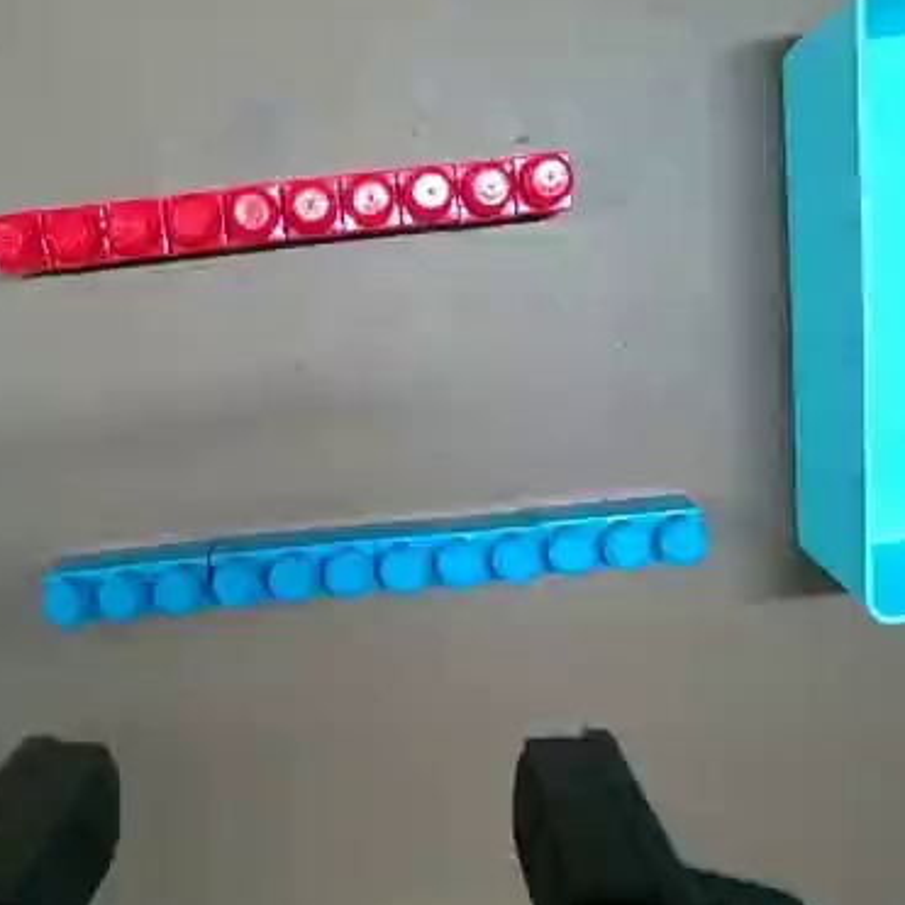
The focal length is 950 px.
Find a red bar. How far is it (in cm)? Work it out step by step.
Position in the image: (501, 191)
Edges: (275, 180), (283, 246)
Size in pixels = √((283 - 275)² + (246 - 180)²) = 66 px
True size ≈ 3.4 cm
Distance from the camera = focal length · true size / size in pixels = 950 · 3.4 / 66 = 48.9 cm
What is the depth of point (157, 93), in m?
0.53
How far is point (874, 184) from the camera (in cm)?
54.1
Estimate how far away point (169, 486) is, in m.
0.57
